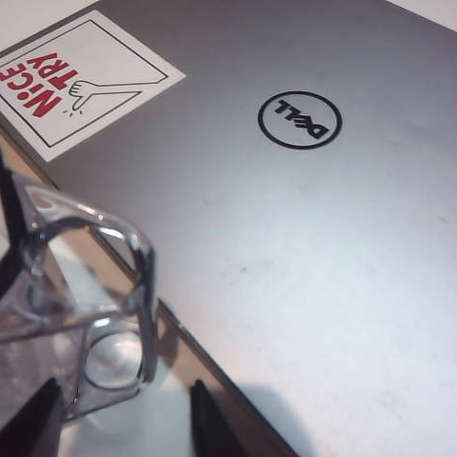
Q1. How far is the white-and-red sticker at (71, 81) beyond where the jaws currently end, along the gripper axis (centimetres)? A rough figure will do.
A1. 19 cm

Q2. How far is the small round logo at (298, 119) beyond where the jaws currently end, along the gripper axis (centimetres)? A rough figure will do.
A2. 15 cm

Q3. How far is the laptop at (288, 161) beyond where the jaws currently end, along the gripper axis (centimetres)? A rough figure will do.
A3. 13 cm

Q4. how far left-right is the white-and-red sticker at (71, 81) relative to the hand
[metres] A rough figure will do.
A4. left: 0.05 m

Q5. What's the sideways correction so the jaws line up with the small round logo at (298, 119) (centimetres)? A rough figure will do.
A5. right: 7 cm

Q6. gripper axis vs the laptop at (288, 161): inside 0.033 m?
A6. no

